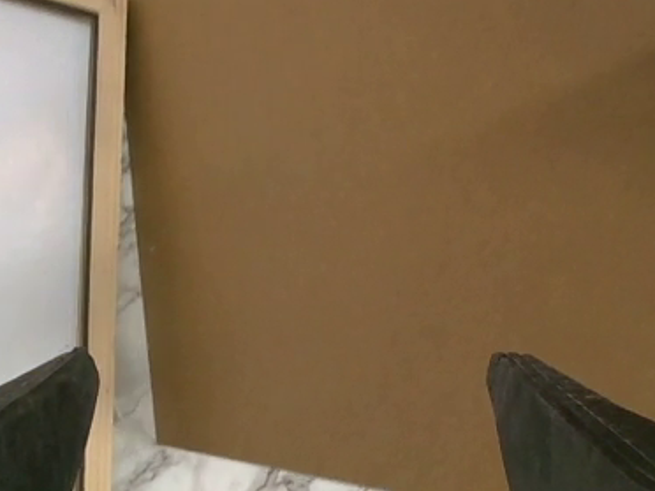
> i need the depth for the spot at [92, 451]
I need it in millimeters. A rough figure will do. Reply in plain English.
In camera coordinates, the spot at [92, 451] has a depth of 351 millimetres.
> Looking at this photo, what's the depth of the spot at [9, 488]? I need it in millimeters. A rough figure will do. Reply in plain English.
Relative to the camera, the spot at [9, 488] sits at a depth of 104 millimetres.
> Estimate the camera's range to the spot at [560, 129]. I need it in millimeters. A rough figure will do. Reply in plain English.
Looking through the camera, the spot at [560, 129] is about 190 millimetres away.
